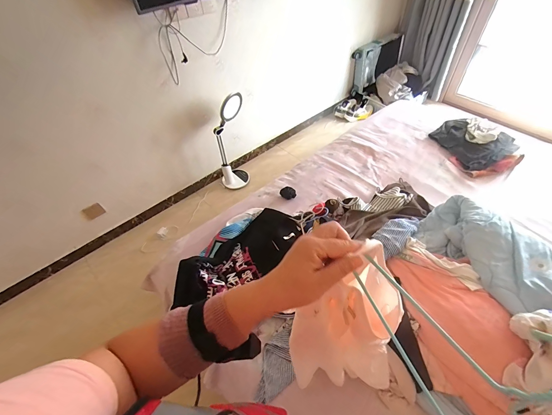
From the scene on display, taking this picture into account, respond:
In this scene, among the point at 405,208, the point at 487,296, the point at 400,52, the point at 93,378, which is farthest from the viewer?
the point at 400,52

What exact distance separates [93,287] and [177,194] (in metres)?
0.77

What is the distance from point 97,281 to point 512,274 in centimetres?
209.2

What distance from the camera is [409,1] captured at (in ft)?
6.58

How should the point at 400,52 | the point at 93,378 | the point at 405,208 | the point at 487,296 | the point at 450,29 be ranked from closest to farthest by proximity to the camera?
the point at 93,378 → the point at 487,296 → the point at 405,208 → the point at 450,29 → the point at 400,52

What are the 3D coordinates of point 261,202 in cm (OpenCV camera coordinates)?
(-6.2, -2.2, 122.6)

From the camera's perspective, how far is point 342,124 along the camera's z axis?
2248mm

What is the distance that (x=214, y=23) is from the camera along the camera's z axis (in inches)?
54.90

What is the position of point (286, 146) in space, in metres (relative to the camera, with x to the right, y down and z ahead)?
(0.084, -0.467, 2.119)

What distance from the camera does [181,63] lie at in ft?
4.57

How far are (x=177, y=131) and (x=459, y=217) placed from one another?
4.817 ft

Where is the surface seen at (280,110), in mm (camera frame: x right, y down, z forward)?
(40, -738, 2113)

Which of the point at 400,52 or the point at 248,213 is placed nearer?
the point at 248,213

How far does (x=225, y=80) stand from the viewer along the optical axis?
1.66m

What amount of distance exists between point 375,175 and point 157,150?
1.20 metres

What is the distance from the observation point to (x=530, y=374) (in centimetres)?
61.1

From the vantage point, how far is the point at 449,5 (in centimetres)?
185.3

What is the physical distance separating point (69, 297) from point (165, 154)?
105.9cm

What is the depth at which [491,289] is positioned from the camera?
0.76 m

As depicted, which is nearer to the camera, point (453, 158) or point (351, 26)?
point (453, 158)

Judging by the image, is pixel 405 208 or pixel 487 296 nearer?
pixel 487 296

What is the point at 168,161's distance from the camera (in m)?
1.69

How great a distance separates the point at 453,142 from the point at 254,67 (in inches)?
48.86
